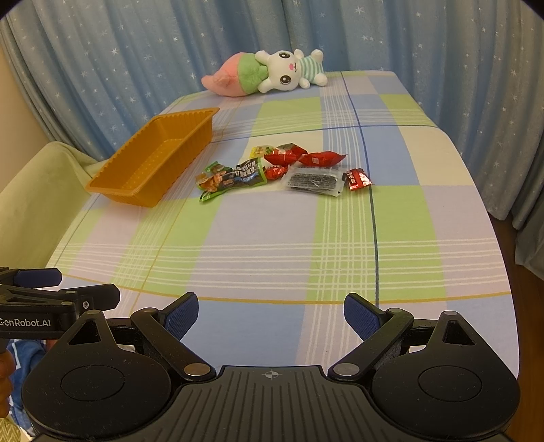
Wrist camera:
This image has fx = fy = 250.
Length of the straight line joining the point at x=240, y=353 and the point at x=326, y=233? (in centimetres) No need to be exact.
Close to 17 cm.
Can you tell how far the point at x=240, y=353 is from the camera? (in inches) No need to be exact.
It's roughly 9 in from the lens.
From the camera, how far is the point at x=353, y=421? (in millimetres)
I'd say 39 mm.
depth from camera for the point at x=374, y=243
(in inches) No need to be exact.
I'd estimate 11 in.
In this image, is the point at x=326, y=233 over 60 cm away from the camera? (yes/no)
no
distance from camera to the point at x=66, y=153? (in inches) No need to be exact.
The camera is 41 in from the point at x=66, y=153.
